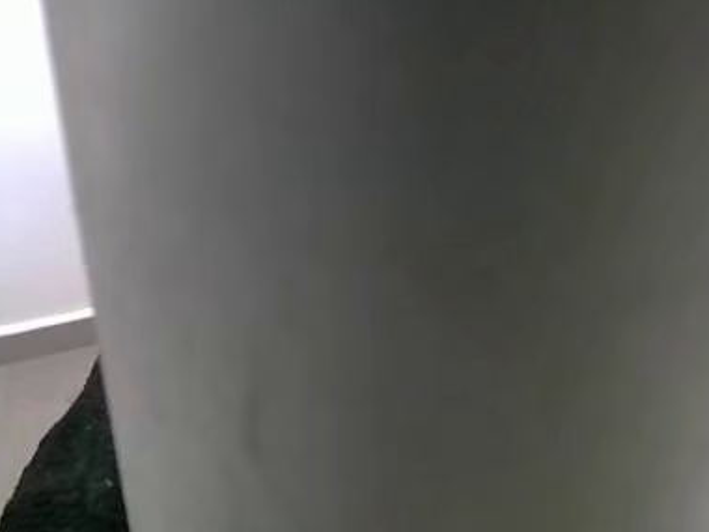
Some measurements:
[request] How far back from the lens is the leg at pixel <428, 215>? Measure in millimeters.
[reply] around 46 millimeters
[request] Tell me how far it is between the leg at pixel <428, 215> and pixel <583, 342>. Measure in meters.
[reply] around 0.014 meters
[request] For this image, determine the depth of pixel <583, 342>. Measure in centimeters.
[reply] around 5.0 centimeters
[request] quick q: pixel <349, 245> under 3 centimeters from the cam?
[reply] no
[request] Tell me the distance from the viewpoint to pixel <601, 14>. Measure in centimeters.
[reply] around 4.2 centimeters
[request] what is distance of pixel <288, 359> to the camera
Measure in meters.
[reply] around 0.051 meters
